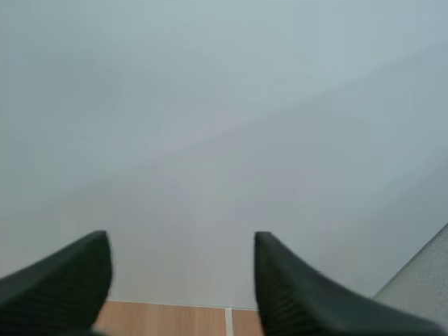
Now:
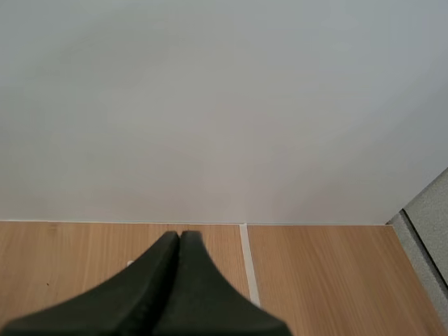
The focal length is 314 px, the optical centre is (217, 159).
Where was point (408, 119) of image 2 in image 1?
[359, 233]
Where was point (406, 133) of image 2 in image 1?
[360, 243]
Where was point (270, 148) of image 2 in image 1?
[251, 249]
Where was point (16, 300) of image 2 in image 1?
out of view
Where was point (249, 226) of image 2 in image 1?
[234, 310]
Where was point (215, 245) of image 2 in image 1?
[202, 326]
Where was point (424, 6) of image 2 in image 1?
[357, 166]
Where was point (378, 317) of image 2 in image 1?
out of view
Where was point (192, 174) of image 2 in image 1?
[187, 265]
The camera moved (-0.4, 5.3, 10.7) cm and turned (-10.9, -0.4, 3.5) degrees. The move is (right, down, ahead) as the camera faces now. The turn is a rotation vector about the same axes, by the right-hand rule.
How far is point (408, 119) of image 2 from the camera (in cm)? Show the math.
Same point in image 1: (359, 233)
Lens distortion: small
Without the rotation = (359, 233) rotated by (10.9, 0.4, -3.5) degrees = (361, 164)
Parallax in x = 361 - 408 = -47 px
Pixels from centre = 361 - 217 = 144 px
Depth = (focal length · move right - pixels from centre · move ahead) / parallax = (314 · (-0.4) - 144 · 10.7) / (-47) = (-125.6 - 1540.8) / (-47) = -1666.4 / (-47) = 35.5 cm
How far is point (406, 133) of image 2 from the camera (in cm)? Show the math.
Same point in image 1: (360, 243)
Lens distortion: small
Without the rotation = (360, 243) rotated by (10.9, 0.4, -3.5) degrees = (361, 173)
Parallax in x = 361 - 406 = -45 px
Pixels from centre = 361 - 217 = 144 px
Depth = (focal length · move right - pixels from centre · move ahead) / parallax = (314 · (-0.4) - 144 · 10.7) / (-45) = (-125.6 - 1540.8) / (-45) = -1666.4 / (-45) = 37.0 cm
